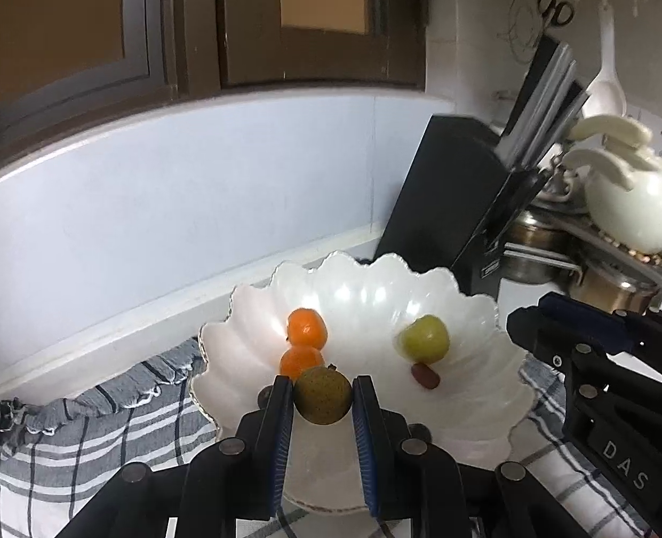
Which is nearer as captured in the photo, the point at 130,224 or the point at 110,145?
the point at 110,145

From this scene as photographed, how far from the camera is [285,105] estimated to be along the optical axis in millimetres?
321

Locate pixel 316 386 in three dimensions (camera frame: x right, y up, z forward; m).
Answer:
(-0.005, -0.041, 0.109)

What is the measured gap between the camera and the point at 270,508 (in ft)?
0.198

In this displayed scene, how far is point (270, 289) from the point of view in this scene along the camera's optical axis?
34.0 cm

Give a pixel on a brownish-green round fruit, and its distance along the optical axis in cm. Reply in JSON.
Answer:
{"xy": [322, 395], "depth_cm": 10.8}

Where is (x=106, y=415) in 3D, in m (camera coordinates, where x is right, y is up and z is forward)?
(-0.231, -0.144, 0.253)

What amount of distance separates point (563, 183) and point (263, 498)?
19.53 inches

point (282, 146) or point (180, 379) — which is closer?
point (180, 379)

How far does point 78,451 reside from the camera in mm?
211

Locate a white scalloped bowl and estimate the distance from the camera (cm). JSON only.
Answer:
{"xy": [481, 382], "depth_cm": 26.5}

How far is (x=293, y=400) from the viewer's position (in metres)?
0.111

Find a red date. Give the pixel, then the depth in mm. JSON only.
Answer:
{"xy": [426, 378], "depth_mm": 285}

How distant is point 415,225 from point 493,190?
11.7 cm

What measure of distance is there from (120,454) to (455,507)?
0.301 meters

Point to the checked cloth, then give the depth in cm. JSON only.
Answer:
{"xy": [76, 451], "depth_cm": 21.0}

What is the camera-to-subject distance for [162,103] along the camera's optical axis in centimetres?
29.9

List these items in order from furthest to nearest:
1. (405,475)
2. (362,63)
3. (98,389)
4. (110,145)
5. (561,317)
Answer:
(362,63)
(98,389)
(110,145)
(561,317)
(405,475)

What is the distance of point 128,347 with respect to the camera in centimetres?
30.3

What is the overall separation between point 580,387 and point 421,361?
8.90 inches

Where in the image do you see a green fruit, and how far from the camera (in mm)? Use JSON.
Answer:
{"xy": [425, 339], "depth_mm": 294}

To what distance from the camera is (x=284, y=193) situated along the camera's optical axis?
372 millimetres
